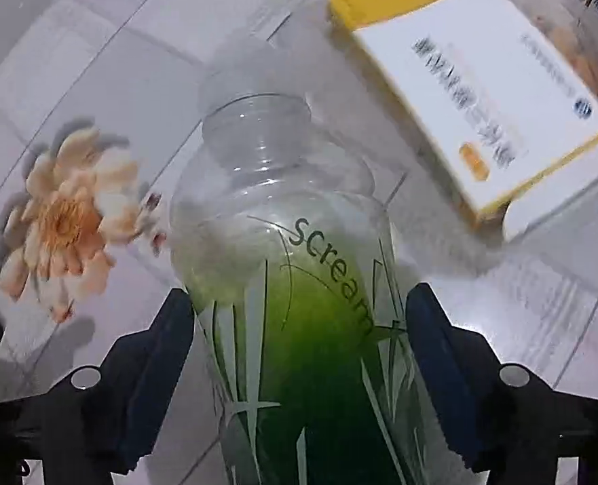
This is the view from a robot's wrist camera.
What's the depth of the green label at (301, 424) in this frame? approximately 8.1 cm
What's the depth of the yellow-and-white box at (479, 83) in this frame? approximately 12.6 cm
What's the depth of the spot at pixel (223, 219) in this frame? approximately 10.0 cm
What's the depth of the spot at pixel (568, 3) in this frame? approximately 16.2 cm
What's the depth of the spot at pixel (372, 244) in this frame? approximately 10.4 cm
What's the depth of the spot at pixel (558, 34) in this frame? approximately 15.9 cm
